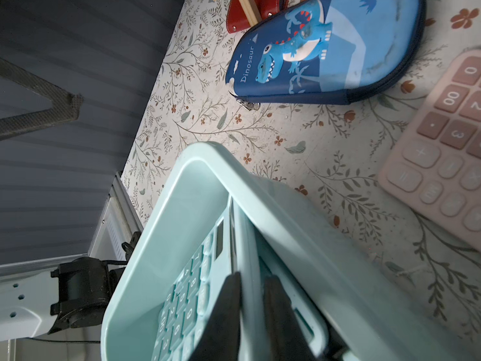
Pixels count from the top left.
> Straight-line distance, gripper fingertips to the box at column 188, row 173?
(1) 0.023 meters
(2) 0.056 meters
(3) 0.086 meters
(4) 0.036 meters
3
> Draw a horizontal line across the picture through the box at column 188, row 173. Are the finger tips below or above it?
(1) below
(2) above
1
